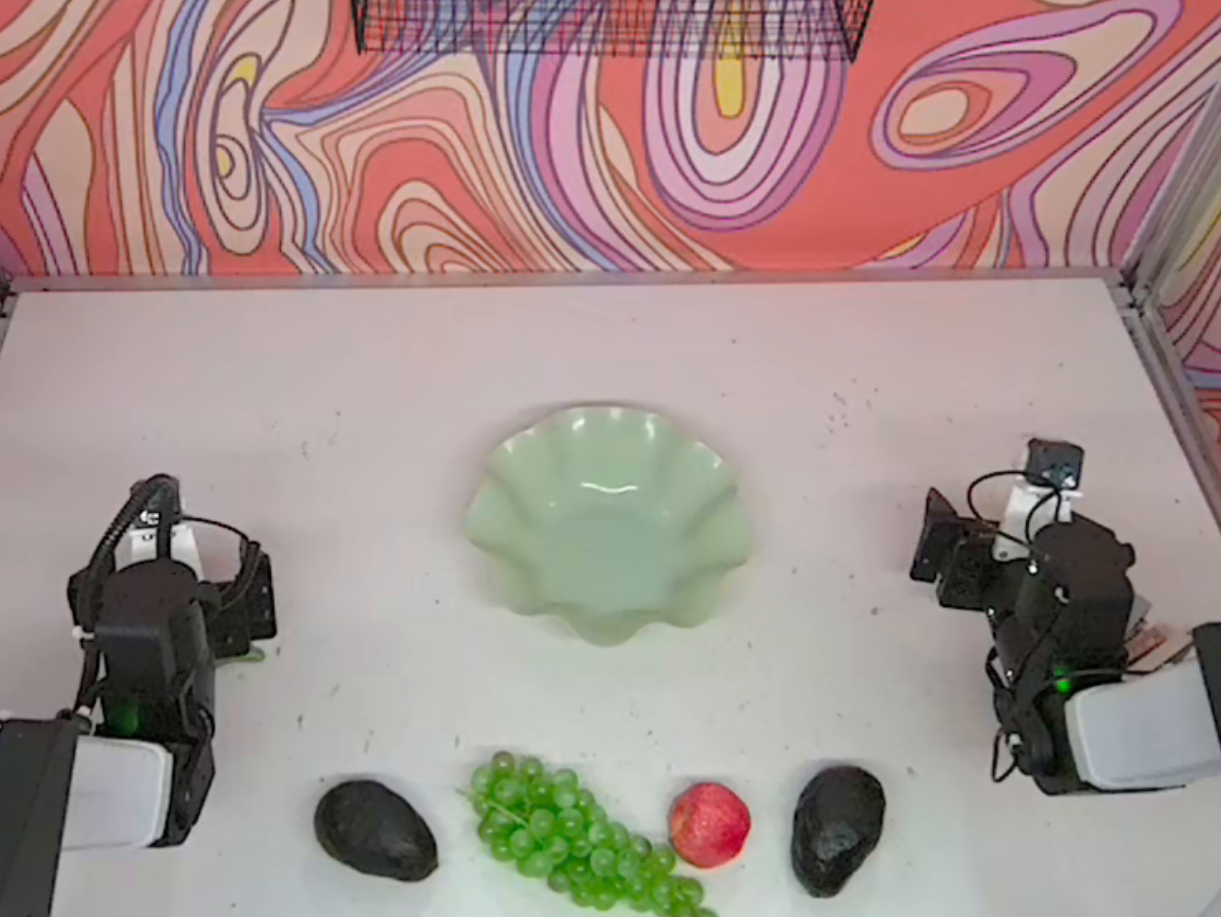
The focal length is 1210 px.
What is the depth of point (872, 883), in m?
0.86
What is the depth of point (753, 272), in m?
1.27
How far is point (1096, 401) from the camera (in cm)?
114.8
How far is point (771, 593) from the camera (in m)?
1.01
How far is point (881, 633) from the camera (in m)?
1.01
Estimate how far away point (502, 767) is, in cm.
87.4
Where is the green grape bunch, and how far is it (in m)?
(536, 815), 0.828 m
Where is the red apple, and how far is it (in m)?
(708, 821), 0.834 m
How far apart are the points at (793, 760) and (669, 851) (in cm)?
13.1
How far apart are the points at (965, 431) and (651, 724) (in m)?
0.43
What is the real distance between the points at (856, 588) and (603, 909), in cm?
34.7
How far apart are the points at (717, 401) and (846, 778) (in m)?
0.39
